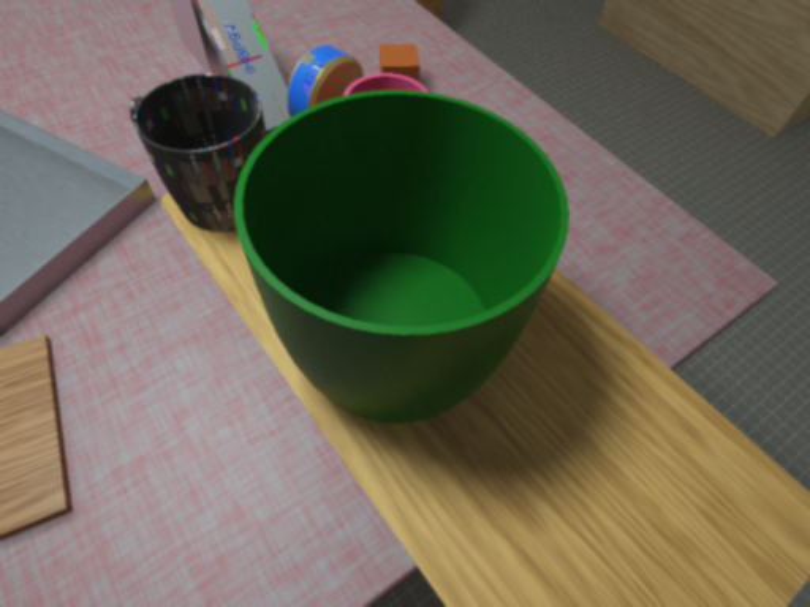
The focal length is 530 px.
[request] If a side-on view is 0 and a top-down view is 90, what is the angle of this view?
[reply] About 56°.
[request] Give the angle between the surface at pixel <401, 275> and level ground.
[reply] About 0°.
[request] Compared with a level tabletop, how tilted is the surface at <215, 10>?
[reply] About 43°.
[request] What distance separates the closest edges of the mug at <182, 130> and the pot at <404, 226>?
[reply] About 7 centimeters.
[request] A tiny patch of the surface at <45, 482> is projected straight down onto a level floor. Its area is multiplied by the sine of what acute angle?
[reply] About 90°.
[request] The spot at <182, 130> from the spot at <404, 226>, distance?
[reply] About 22 centimeters.
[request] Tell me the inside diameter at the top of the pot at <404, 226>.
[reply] About 18 centimeters.
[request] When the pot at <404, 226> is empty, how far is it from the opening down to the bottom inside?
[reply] About 15 centimeters.
